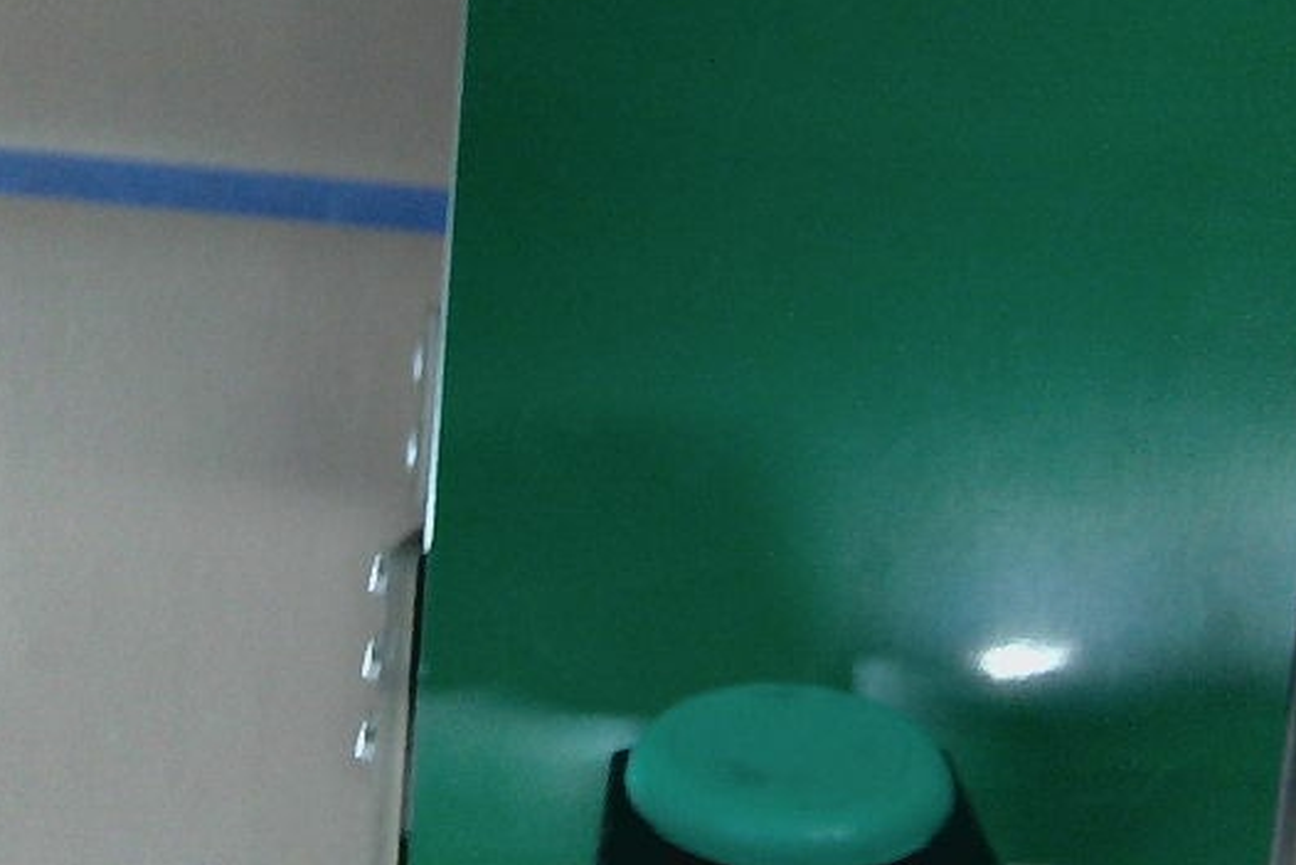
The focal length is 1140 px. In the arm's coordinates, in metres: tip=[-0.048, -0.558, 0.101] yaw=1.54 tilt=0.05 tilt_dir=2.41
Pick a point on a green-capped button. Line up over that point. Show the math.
Green-capped button: at (792, 772)
Going straight down, the gripper lands at: (789, 808)
Gap right in the picture: about -0.001 m
Gap up in the picture: about 0.011 m
Picture right, in the arm's axes = (cos(yaw), sin(yaw)) = (cos(1.54), sin(1.54)) = (0.031, 1.000)
Picture up, in the arm's axes = (-sin(yaw), cos(yaw)) = (-1.000, 0.031)
Move = gap right * picture right + gap up * picture up = -0.001 * (0.031, 1.000) + 0.011 * (-1.000, 0.031) = (-0.011, -0.001) m
New position = tip + move = (-0.048, -0.558) + (-0.011, -0.001) = (-0.059, -0.559) m
Length of the move = sqrt((-0.011)^2 + (-0.001)^2) = 0.011 m
Lined up before the move (within 0.02 m)? 0.011 < 0.02, so yes
